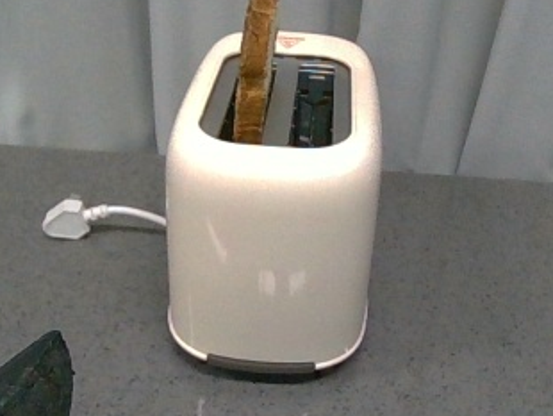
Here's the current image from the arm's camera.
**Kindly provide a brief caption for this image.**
Toaster loaded with bread, left unplugged

**What's the distance from my viewpoint to the point at <227, 165>? I need it in inches.**
Its depth is about 15.3 inches.

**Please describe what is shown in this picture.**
A slice of bread stands in one slot of a pale, glossy toaster on a speckled grey surface, with a light curtain behind it and a dark object at the lower left edge.

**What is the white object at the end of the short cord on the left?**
It is an electrical plug.

**Need the camera-distance difference: the point at <543, 318> minus the point at <270, 2>. I need it in inches.**
Just about 5.3 inches.

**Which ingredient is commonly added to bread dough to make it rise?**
Yeast

